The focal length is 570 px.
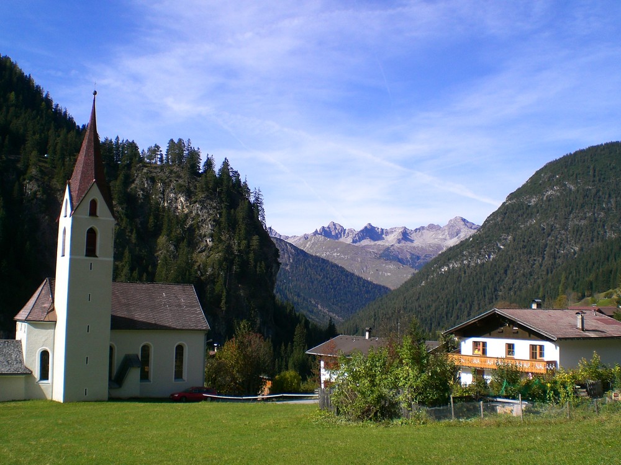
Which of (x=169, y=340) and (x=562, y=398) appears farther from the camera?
(x=169, y=340)

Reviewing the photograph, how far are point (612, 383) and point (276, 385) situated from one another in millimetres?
32649

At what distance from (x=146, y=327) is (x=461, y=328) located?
80.7 feet

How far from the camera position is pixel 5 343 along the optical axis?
3803 cm

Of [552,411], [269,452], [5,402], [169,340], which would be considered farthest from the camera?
[169,340]

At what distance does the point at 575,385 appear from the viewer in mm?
28859

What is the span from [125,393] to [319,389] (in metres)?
18.2

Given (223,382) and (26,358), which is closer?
(26,358)

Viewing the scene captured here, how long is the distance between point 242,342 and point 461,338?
20214 mm

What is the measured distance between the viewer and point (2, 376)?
118 feet

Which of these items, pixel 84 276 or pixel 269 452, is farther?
pixel 84 276

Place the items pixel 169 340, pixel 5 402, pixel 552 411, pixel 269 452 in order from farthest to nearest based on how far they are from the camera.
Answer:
pixel 169 340, pixel 5 402, pixel 552 411, pixel 269 452

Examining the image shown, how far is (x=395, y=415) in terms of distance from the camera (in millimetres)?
24297

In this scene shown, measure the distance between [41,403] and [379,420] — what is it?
22.2m

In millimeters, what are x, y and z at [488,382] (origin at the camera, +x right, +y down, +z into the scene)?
(10860, 9192, 34625)

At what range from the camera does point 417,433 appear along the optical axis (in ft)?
66.2

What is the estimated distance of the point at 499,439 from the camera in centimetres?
1769

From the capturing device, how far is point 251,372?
50.8m

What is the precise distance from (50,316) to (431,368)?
2614cm

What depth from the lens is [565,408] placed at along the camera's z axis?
22.3 meters

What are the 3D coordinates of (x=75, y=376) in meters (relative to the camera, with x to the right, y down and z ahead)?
(-15.11, 9.28, 36.47)

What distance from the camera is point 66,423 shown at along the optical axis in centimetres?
2625

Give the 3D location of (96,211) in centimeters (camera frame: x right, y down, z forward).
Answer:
(-1485, -149, 3938)
